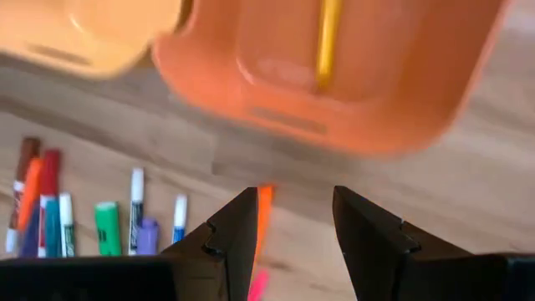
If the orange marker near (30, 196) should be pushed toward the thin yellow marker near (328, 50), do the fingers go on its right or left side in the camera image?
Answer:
left
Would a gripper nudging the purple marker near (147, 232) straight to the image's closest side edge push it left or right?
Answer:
left
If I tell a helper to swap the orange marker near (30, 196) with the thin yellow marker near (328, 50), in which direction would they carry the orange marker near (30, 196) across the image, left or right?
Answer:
right
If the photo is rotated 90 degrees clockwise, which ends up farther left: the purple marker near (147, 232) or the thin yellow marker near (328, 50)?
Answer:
the purple marker
